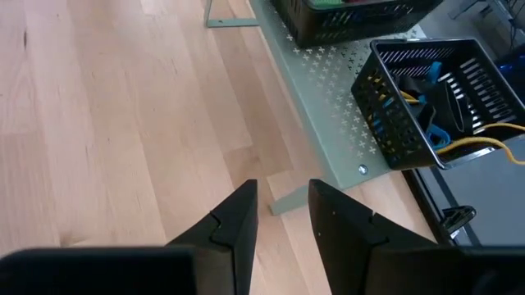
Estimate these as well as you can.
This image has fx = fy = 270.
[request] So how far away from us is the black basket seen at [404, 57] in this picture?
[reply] 0.246 meters
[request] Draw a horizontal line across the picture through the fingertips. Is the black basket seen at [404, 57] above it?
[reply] yes
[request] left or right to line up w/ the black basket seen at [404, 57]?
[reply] right
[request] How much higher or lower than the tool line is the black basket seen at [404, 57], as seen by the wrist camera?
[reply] 0.046 meters up
